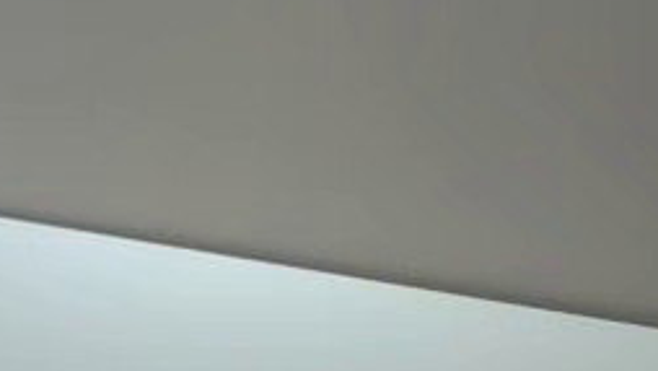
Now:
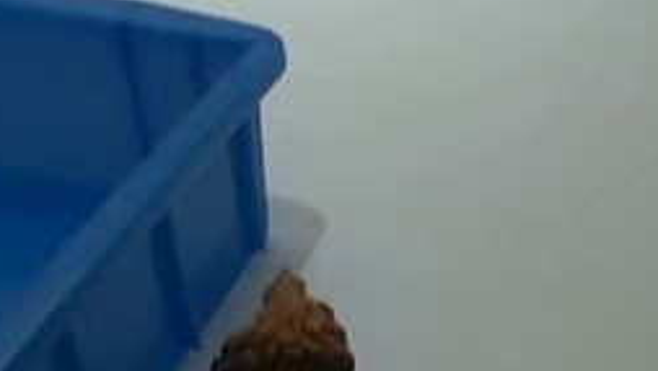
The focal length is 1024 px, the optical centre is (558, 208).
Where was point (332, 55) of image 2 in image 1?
out of view
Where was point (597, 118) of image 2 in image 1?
out of view
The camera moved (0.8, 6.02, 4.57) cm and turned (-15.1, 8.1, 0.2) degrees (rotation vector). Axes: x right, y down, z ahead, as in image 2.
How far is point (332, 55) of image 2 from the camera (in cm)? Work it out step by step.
Match in image 1: out of view, so can't triangulate
Depth by eye ~ 44.3 cm
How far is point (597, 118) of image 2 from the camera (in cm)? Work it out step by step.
Match in image 1: out of view, so can't triangulate
Depth by eye ~ 42.5 cm
